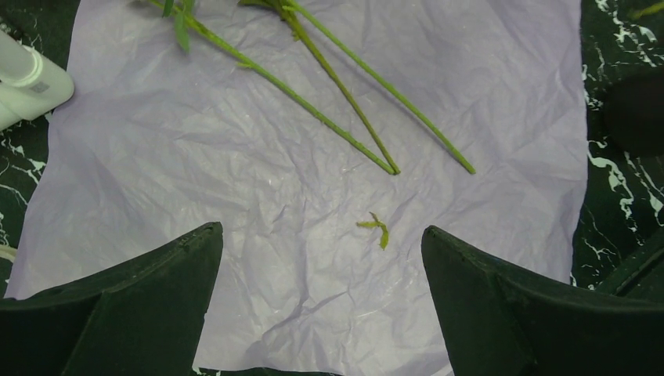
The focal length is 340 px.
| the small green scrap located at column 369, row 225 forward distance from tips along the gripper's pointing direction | 0.106 metres |
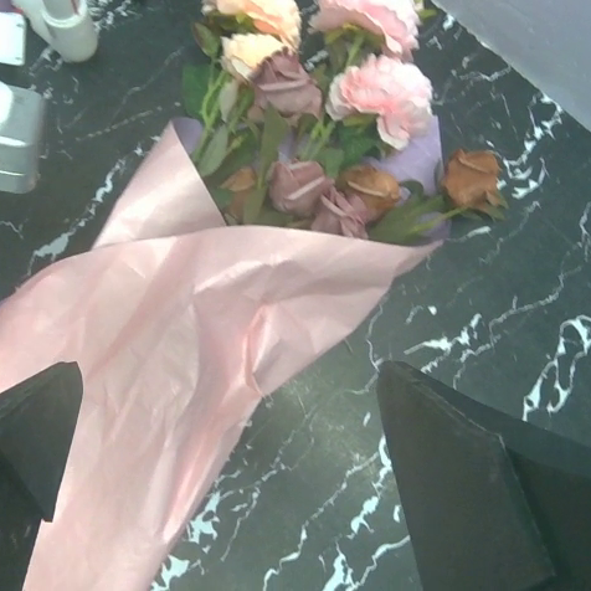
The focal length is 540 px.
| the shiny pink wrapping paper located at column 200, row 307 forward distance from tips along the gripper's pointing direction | 0.118 metres |
